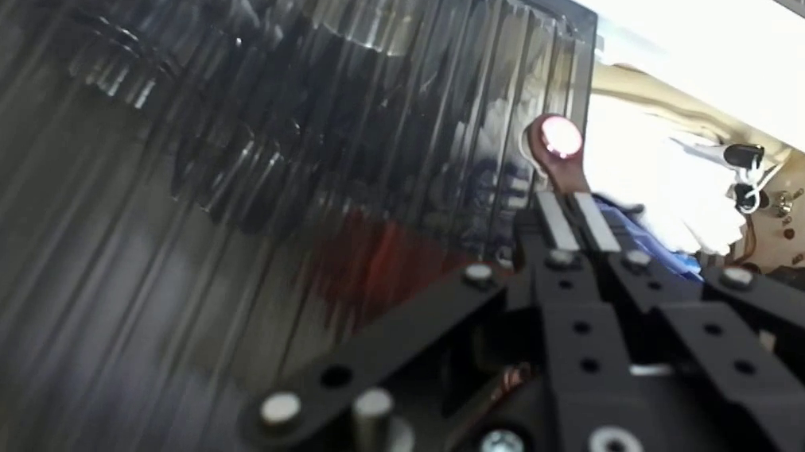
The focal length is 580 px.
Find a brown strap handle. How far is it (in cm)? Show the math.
Location: (572, 176)
Opposite edges: (530, 157), (583, 151)
Span in the image = √((583 - 530)² + (157 - 151)²) = 53 px
Real span ≈ 1.7 cm
Distance from the camera = focal length · real span / span in the image = 580 · 1.7 / 53 = 18.6 cm
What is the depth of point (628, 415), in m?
0.076
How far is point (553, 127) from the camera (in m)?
0.180
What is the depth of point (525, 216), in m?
0.164
